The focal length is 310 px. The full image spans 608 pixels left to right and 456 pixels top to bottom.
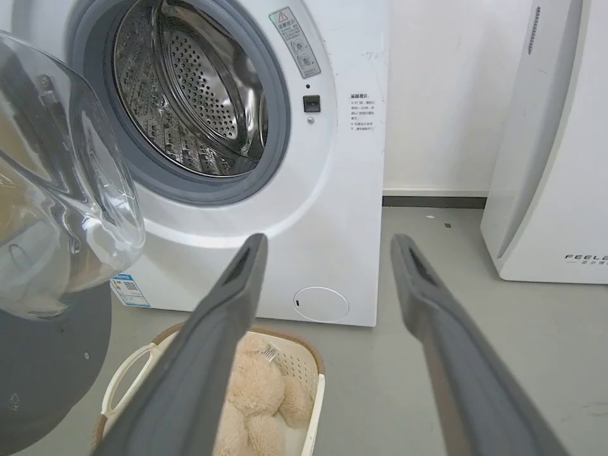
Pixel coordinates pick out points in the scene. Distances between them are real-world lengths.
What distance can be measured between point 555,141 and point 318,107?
0.437 m

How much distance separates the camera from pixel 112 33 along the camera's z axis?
0.470 meters

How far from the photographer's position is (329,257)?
554mm

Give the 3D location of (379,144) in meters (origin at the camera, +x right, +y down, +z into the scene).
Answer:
(0.101, -0.112, 0.412)

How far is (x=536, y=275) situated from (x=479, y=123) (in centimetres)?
42.9

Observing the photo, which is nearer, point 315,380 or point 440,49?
point 315,380

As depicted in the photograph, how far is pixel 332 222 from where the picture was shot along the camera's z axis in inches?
19.92

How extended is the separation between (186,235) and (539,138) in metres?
0.689

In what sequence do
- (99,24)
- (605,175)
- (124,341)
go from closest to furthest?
(99,24) → (605,175) → (124,341)

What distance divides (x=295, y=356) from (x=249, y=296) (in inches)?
18.85

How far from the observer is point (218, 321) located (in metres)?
0.081

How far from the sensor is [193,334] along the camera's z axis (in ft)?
0.249

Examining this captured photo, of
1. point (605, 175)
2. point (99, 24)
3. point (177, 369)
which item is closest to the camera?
point (177, 369)

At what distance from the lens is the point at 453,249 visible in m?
0.859

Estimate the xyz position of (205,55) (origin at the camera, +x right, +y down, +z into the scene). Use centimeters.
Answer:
(-24.1, -42.3, 76.8)

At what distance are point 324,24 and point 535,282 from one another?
29.98 inches

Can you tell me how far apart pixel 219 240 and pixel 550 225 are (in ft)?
2.183

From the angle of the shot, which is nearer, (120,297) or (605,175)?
(605,175)

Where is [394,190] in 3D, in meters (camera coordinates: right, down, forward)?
(0.294, -0.123, 0.999)

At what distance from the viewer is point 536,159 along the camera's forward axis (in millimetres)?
570

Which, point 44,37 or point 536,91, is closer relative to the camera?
point 44,37

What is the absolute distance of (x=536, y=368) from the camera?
567mm

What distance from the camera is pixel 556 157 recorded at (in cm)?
51.9
